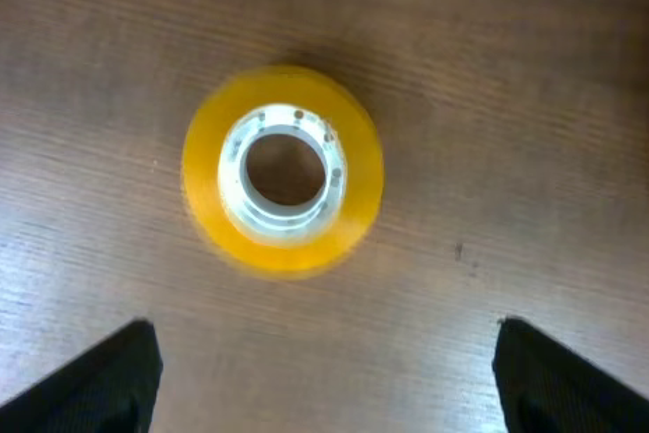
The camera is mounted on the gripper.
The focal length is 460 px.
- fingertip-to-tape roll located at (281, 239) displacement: Left: 1.4cm, up: 0.3cm and forward: 3.6cm.
